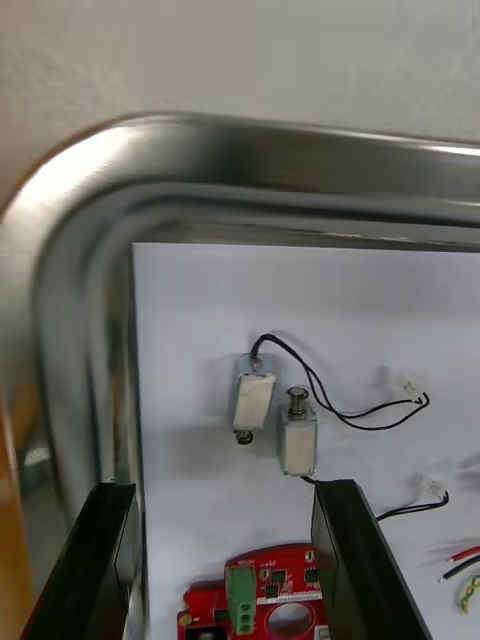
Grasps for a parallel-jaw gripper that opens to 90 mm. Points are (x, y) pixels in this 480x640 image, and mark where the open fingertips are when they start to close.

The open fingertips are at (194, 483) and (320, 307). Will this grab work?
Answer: Yes

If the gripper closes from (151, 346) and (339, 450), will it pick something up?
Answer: No

